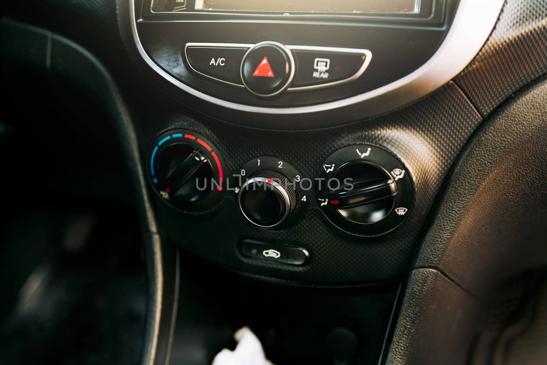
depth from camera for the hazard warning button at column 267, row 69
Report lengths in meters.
It's roughly 0.426 meters from the lens.
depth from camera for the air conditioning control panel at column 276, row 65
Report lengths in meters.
It's roughly 0.424 meters from the lens.
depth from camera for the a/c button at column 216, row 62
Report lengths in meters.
It's roughly 0.445 meters from the lens.
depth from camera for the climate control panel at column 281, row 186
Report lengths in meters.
It's roughly 0.445 meters from the lens.
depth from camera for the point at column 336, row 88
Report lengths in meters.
It's roughly 0.418 meters from the lens.
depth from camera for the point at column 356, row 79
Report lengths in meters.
It's roughly 0.413 meters from the lens.
